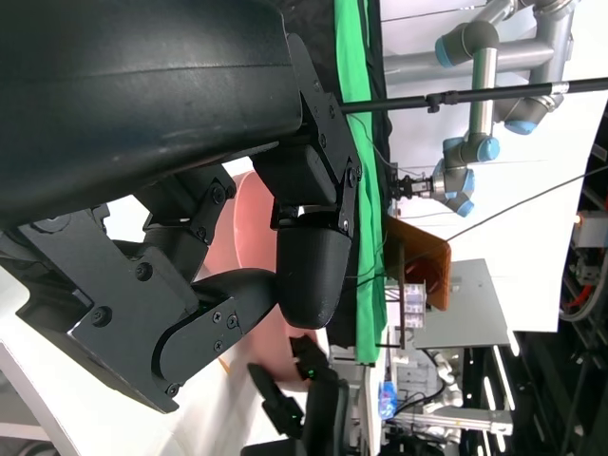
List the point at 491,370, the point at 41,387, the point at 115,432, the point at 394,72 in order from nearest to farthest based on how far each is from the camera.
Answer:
1. the point at 41,387
2. the point at 115,432
3. the point at 394,72
4. the point at 491,370

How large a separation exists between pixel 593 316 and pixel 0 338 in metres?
4.403

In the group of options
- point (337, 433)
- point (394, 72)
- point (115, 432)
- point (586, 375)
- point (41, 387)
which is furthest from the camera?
point (586, 375)

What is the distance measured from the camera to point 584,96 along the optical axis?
1794mm

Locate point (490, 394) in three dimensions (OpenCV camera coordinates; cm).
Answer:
(209.4, 192.5, 431.0)

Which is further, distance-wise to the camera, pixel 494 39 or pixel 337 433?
pixel 494 39

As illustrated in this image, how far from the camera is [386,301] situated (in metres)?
1.264

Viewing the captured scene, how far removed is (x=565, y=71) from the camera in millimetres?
1718

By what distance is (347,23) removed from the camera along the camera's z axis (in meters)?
0.788

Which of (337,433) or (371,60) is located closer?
(337,433)

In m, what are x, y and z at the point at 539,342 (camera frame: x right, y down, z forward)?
(2.536, 1.263, 4.116)

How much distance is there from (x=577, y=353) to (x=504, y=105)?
3466 mm

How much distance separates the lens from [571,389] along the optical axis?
12.112 feet

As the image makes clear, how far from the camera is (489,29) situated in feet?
4.578

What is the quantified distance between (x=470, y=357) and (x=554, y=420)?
3.252 feet

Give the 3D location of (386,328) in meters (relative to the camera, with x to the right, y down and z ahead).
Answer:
(0.267, 0.347, 1.305)

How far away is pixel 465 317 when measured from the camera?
1541 millimetres

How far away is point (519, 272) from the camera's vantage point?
7.551ft

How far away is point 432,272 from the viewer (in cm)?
118.4

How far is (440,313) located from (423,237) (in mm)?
515

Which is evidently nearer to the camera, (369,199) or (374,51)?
(369,199)

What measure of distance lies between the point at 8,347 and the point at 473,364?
511.1 cm

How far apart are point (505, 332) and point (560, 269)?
3.595 feet
